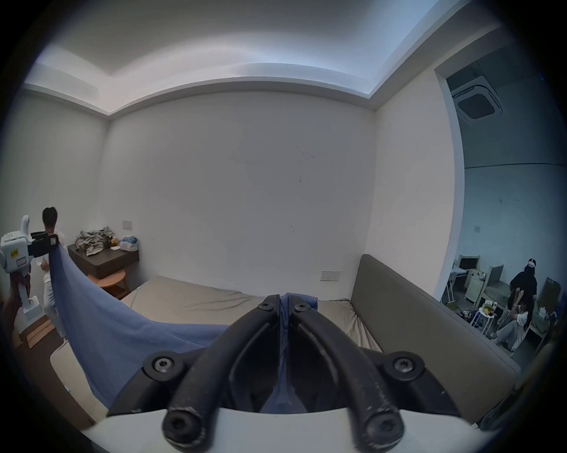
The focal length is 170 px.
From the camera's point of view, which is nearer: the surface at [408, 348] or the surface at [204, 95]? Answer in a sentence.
The surface at [408, 348] is nearer.
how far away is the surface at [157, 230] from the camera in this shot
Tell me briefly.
Around 1.35 metres.
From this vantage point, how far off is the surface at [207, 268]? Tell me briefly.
1.41 metres, roughly.
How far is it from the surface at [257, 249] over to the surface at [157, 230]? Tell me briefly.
Looks like 1.03 metres.
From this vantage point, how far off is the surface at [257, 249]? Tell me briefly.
Roughly 1.39 metres from the viewpoint.
